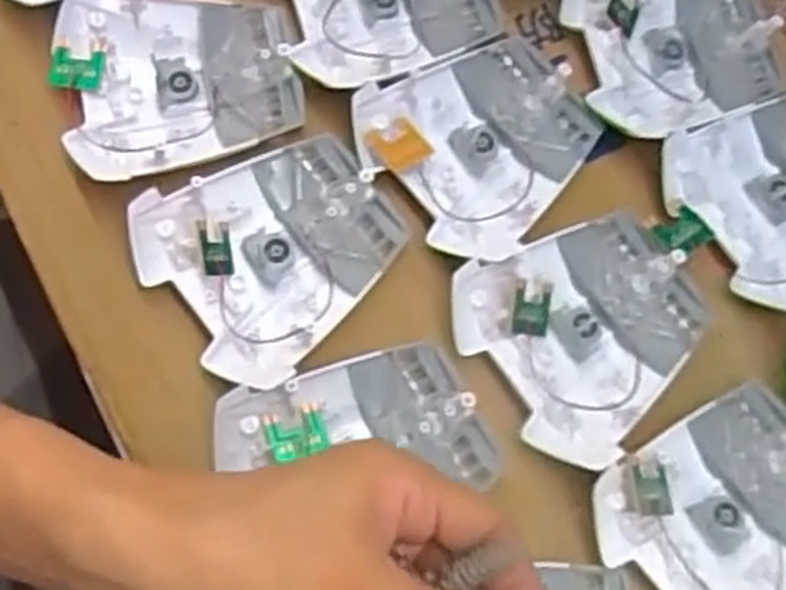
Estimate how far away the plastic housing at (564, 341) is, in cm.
42.8
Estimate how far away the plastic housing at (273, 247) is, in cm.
42.5
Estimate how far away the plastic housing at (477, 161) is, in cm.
45.3
